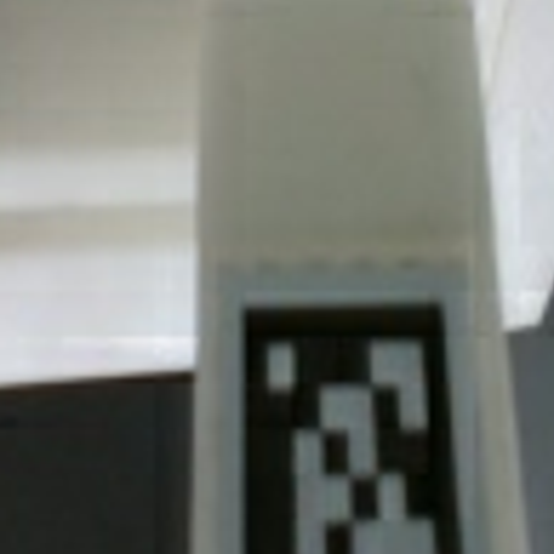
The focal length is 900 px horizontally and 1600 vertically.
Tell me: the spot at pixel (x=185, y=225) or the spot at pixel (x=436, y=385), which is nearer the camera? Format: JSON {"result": "spot at pixel (x=436, y=385)"}
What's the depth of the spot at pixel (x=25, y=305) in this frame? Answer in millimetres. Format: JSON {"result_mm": 147}
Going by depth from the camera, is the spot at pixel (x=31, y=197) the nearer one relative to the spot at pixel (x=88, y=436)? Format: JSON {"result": true}
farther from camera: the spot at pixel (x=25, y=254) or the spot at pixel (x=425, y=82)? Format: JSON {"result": "spot at pixel (x=25, y=254)"}
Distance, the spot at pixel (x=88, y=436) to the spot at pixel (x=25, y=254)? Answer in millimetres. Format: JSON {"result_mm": 81}
